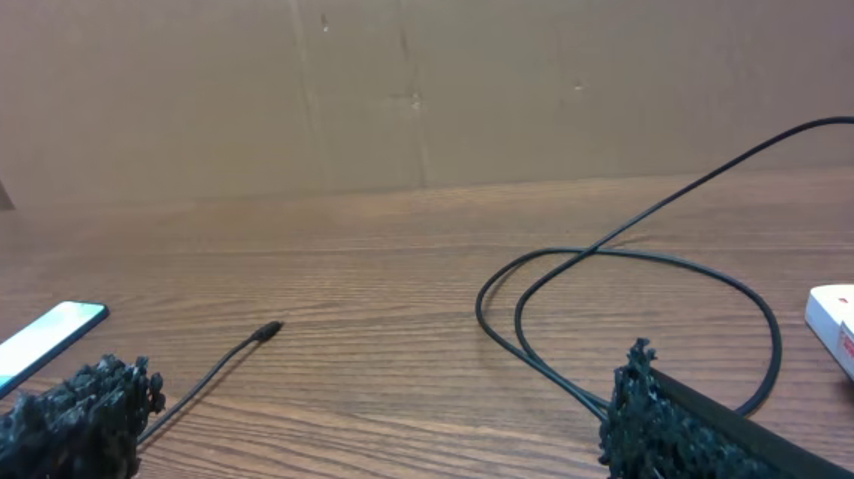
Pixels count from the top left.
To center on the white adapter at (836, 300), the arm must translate right.
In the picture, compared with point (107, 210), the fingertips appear lower.
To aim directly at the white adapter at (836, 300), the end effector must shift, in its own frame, down.
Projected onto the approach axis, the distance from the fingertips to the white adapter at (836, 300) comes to 18.7 centimeters.
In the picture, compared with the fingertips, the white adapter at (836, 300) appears higher.
